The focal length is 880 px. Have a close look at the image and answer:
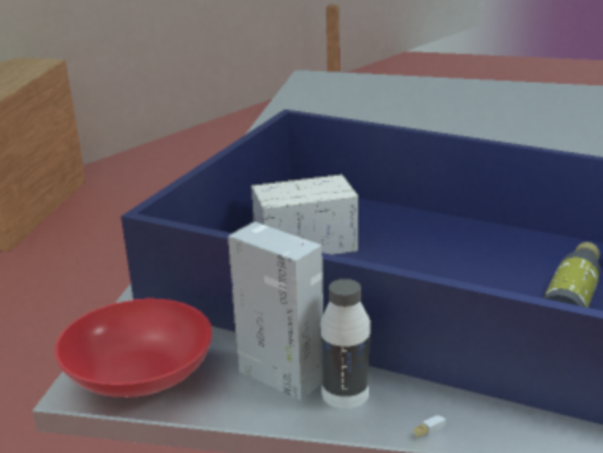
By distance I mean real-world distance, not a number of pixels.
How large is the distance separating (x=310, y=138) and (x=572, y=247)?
1.353 feet

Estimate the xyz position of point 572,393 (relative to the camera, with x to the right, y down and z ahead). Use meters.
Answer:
(0.265, 0.163, 0.836)

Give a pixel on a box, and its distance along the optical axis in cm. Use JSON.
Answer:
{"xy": [277, 308], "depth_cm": 85.6}

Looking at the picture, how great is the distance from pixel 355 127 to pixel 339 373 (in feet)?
1.66

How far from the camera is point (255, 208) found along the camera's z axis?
3.822ft

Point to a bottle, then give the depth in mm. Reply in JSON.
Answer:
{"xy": [576, 277], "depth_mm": 989}

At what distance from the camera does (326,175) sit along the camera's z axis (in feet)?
4.35

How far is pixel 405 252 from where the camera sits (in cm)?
116.0

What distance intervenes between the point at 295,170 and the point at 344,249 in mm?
230

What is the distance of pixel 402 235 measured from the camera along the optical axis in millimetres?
1206

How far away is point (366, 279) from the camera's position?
89.2cm

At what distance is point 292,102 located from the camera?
1.73 metres

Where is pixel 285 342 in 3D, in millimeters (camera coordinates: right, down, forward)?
(-15, 115, 868)

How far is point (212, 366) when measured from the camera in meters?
0.95

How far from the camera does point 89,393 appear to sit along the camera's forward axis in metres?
0.91
